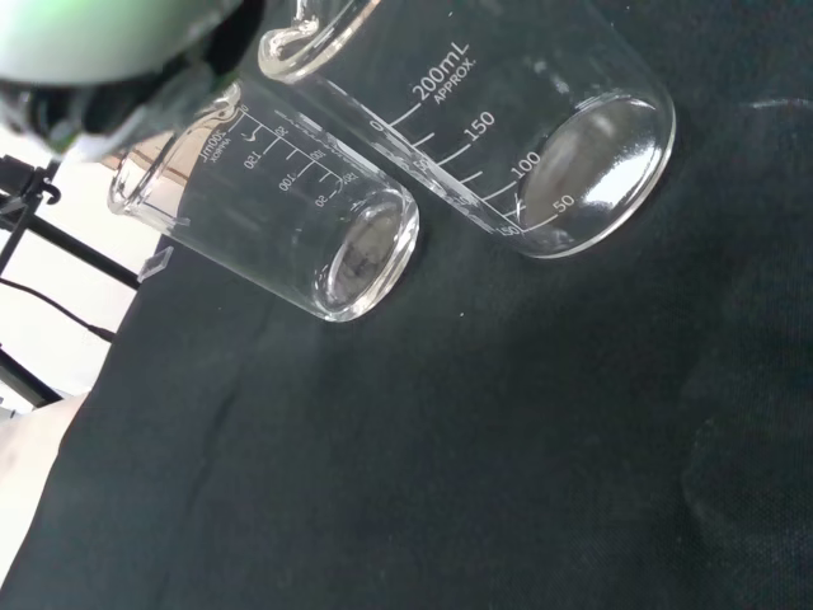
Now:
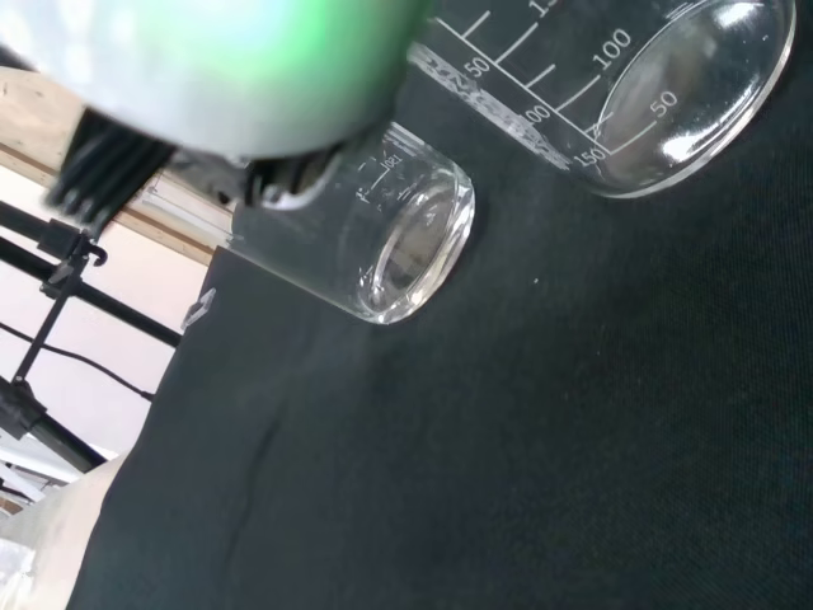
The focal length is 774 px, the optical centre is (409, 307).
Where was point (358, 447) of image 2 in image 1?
[308, 430]
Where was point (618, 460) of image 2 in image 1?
[508, 474]
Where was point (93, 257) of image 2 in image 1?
[47, 195]
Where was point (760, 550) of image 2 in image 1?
[592, 555]
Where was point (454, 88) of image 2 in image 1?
[404, 170]
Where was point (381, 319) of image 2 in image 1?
[332, 318]
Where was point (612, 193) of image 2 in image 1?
[527, 253]
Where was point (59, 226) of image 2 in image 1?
[12, 163]
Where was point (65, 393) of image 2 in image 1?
[1, 311]
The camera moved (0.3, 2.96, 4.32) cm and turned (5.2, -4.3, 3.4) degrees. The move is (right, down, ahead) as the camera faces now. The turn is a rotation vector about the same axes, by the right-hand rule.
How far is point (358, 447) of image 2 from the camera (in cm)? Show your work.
Match in image 1: (308, 430)
Lens distortion: small
Corrected for the turn = (308, 430) rotated by (-5.2, 4.3, -3.4) degrees = (375, 506)
Parallax in y = 506 - 447 = 59 px
Pixels from centre = 506 - 307 = 199 px
Depth = (focal length · move down - pixels from centre · move ahead) / parallax = (774 · 2.96 - 199 · 4.32) / 59 = (2291.04 - 859.68) / 59 = 1431.36 / 59 = 24.3 cm
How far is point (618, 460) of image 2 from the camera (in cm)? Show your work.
Match in image 1: (508, 474)
Lens distortion: small
Corrected for the turn = (508, 474) rotated by (-5.2, 4.3, -3.4) degrees = (583, 544)
Parallax in y = 544 - 460 = 84 px
Pixels from centre = 544 - 307 = 237 px
Depth = (focal length · move down - pixels from centre · move ahead) / parallax = (774 · 2.96 - 237 · 4.32) / 84 = (2291.04 - 1023.84) / 84 = 1267.2 / 84 = 15.1 cm
